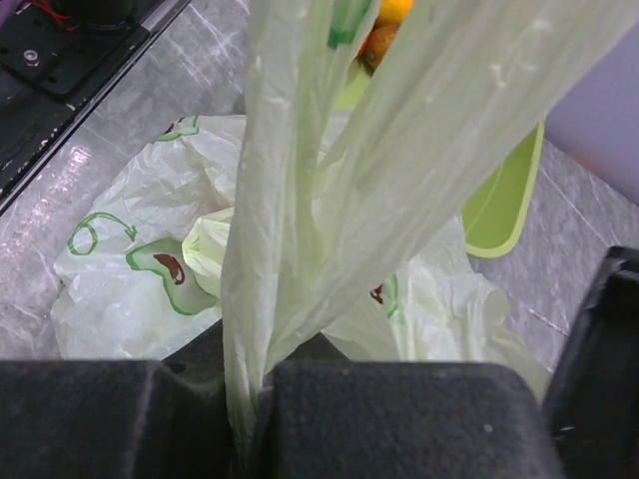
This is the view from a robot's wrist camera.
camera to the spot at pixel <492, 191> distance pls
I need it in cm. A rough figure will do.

48 centimeters

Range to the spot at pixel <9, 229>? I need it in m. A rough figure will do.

0.29 meters

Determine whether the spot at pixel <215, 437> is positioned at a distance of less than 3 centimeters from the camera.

no

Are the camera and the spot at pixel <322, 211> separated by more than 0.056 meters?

yes

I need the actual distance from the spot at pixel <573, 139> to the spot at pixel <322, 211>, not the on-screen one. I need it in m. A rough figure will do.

0.72 meters

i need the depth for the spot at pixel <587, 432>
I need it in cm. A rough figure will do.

13 centimeters

